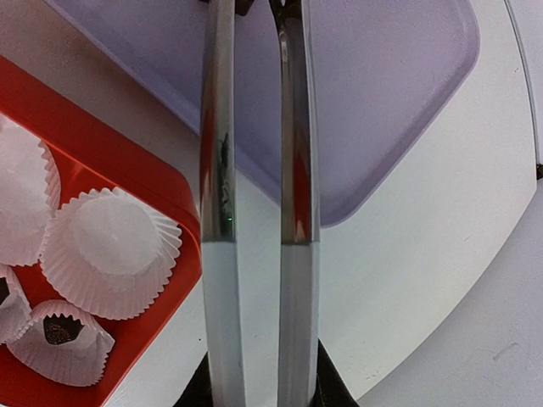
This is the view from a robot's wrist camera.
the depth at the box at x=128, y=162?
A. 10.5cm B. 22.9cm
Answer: A. 10.5cm
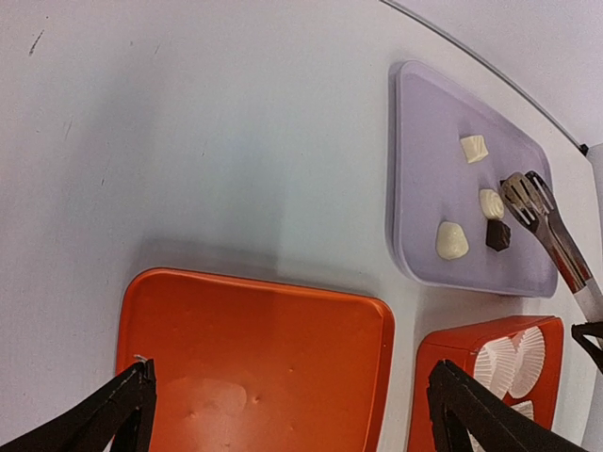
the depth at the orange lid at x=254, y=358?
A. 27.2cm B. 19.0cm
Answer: B. 19.0cm
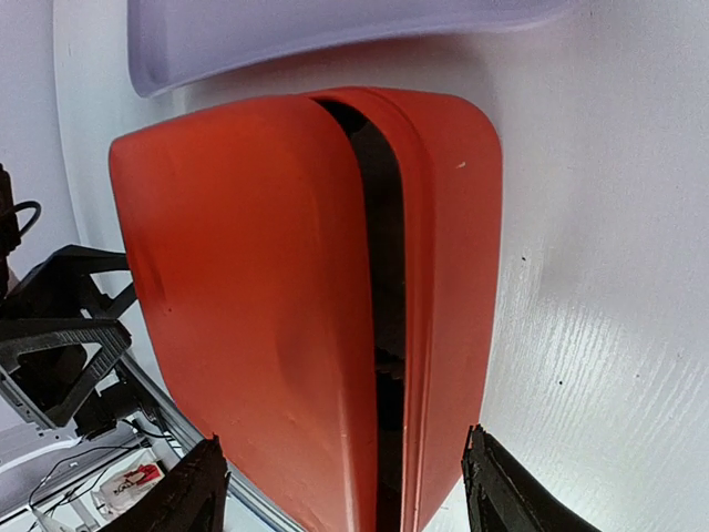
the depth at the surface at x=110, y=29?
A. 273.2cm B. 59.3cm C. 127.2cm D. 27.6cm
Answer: D. 27.6cm
